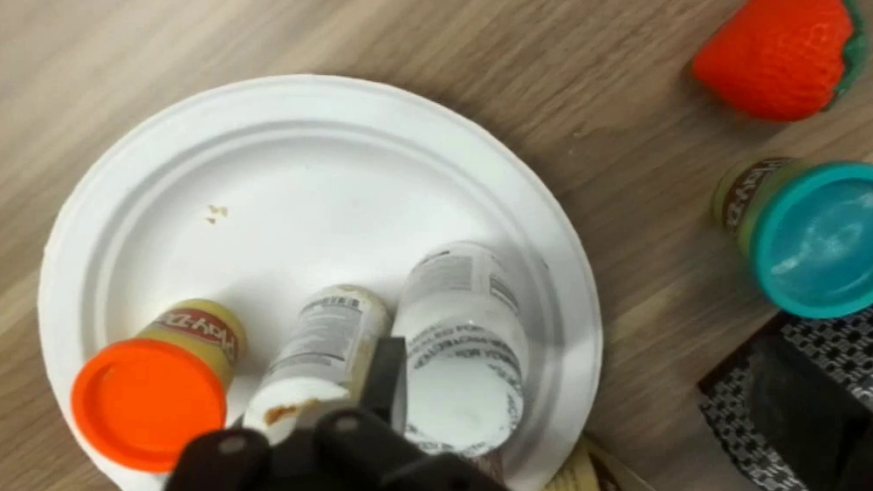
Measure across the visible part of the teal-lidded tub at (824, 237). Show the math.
Actual size ≈ 5.0 cm
Edges: (813, 318), (819, 164)
Apparent size = √((819 − 813)² + (318 − 164)²) = 154 px
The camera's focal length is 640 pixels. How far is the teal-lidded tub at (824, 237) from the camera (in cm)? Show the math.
Depth = focal length × actual size ÷ apparent size = 640 × 5.0 ÷ 154 = 20.8 cm
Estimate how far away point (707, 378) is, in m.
0.279
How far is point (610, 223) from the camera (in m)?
0.255
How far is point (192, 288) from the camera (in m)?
0.262
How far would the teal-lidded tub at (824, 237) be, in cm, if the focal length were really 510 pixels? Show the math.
Depth = focal length × actual size ÷ apparent size = 510 × 5.0 ÷ 154 = 16.6 cm
